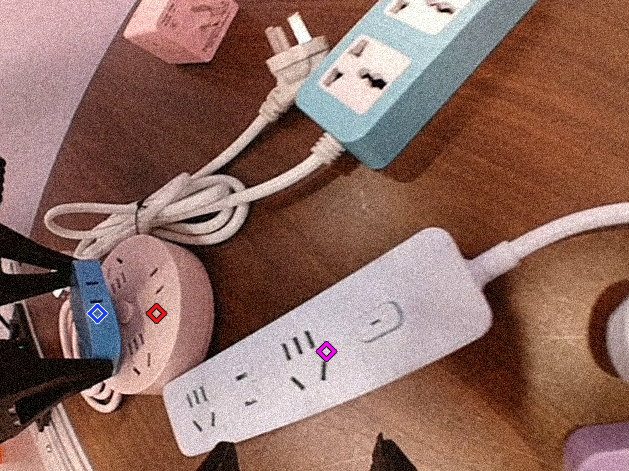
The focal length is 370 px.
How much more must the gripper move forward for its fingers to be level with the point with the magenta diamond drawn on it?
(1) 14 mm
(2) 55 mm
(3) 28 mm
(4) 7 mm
2
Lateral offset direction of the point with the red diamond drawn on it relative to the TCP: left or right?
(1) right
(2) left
2
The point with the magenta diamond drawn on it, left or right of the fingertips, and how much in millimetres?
right 9 mm
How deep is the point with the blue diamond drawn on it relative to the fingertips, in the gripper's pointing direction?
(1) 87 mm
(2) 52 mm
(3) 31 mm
1
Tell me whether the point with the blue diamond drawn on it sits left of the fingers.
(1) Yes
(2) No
1
